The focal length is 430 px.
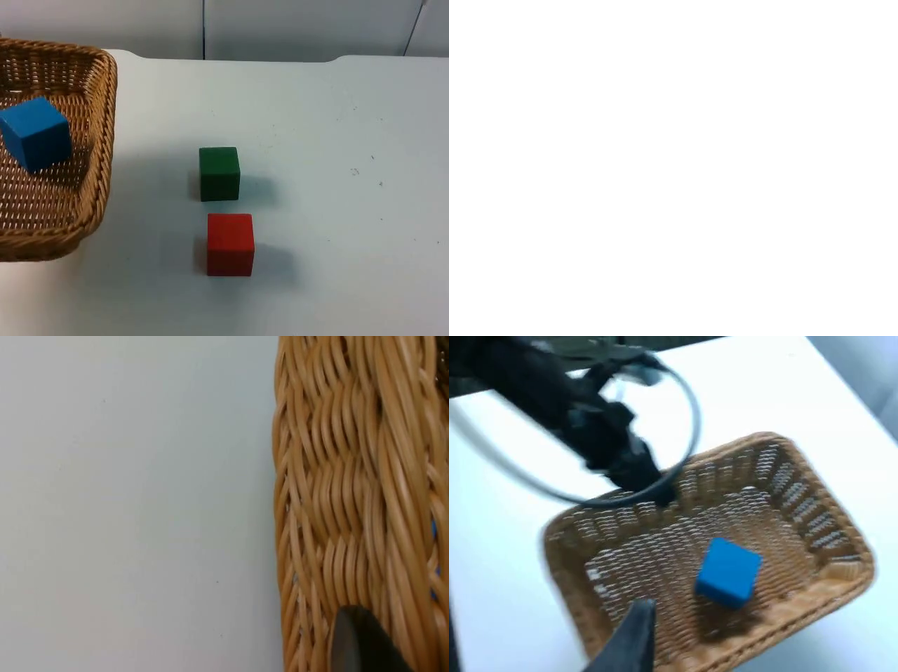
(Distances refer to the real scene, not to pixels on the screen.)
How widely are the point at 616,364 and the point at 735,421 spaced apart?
1.222ft

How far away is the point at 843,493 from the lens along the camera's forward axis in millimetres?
637

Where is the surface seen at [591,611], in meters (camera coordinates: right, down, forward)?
(-0.085, 0.100, 0.451)

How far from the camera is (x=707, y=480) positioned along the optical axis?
1.760 feet

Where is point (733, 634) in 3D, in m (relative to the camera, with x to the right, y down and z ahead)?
(0.069, 0.135, 0.489)

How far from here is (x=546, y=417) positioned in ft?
1.12

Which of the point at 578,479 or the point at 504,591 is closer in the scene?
the point at 504,591

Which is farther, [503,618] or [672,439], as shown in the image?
[672,439]

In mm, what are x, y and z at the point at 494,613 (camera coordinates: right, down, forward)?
(-216, 118, 522)

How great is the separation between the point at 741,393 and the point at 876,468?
248 millimetres

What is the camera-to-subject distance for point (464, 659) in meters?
0.49

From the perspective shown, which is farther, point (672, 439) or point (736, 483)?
point (672, 439)

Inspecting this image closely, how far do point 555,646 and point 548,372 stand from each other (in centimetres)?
32.1

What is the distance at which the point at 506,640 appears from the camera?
1.662 ft

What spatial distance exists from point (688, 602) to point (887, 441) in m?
0.43

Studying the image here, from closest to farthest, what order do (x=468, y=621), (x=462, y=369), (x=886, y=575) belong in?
(x=462, y=369), (x=468, y=621), (x=886, y=575)

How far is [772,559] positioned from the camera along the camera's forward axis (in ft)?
1.81

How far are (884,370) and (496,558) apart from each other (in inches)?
28.30

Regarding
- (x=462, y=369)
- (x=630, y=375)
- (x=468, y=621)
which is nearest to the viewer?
(x=462, y=369)

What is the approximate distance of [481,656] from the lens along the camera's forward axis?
49.6 cm

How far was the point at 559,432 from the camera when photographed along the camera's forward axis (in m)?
0.35

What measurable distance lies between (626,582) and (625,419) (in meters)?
0.23

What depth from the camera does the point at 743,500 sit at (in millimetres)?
593
